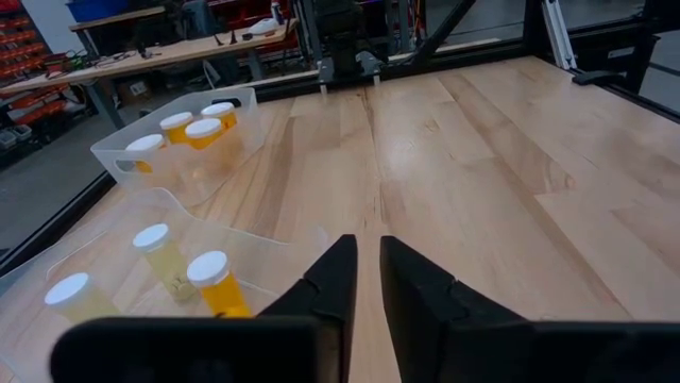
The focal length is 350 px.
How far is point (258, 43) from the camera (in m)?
1.992
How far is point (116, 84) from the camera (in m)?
3.526
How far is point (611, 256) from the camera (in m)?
0.253
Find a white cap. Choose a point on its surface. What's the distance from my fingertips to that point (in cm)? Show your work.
Where the fingertips would meet: at (374, 255), depth ≈ 11.0 cm
White cap: at (208, 267), depth ≈ 22.0 cm
Forward = object depth - fingertip depth = 22.0 - 11.0 = 11.0 cm
Right of the fingertips ≈ -9.6 cm
Down from the fingertips ≈ 2.7 cm
Distance = √(forward² + right² + down²) = √(11.0² + (-9.6)² + 2.7²) = 14.8 cm
